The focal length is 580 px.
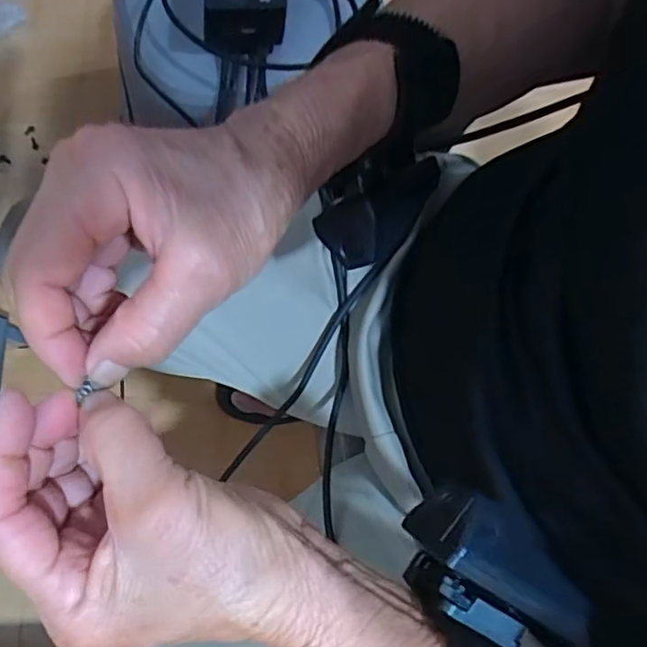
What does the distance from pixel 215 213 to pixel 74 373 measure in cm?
7.2

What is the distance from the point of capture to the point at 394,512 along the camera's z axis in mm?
376

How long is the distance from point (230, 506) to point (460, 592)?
9.8 centimetres

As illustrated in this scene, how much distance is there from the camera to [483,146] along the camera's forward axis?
42.8cm

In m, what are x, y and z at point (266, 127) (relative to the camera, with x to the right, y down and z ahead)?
(-0.024, -0.067, 0.217)

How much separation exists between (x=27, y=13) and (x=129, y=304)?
100.0 cm

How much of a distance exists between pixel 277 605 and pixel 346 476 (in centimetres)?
25.3

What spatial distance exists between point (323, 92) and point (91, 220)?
105mm

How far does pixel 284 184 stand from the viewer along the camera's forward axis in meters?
0.211

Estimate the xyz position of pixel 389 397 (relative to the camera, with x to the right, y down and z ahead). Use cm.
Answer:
(3.7, 5.2, 39.1)

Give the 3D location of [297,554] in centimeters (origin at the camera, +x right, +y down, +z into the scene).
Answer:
(-0.9, 7.3, 17.5)

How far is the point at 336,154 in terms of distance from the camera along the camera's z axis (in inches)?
9.37

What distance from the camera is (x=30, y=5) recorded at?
943 mm

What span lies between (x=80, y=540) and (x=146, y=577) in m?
0.032

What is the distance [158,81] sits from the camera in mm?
575

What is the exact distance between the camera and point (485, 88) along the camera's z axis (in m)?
0.328

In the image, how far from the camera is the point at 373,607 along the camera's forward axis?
186mm

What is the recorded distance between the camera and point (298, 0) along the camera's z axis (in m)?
0.637
